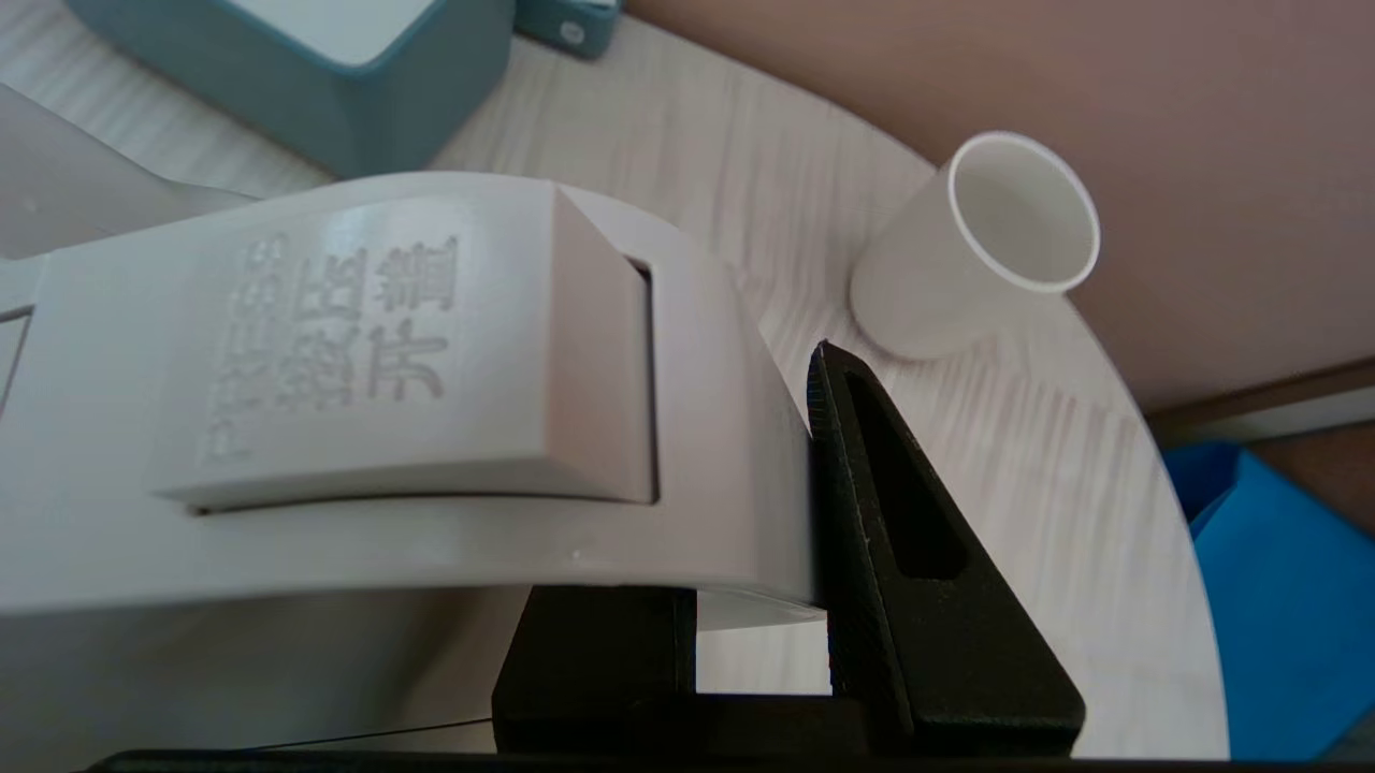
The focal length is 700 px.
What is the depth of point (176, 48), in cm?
28.7
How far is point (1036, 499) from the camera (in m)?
0.366
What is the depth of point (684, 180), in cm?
37.3
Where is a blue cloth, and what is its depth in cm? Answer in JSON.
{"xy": [1286, 559], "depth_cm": 59.7}
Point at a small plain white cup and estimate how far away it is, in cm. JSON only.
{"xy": [924, 307], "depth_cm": 32.1}
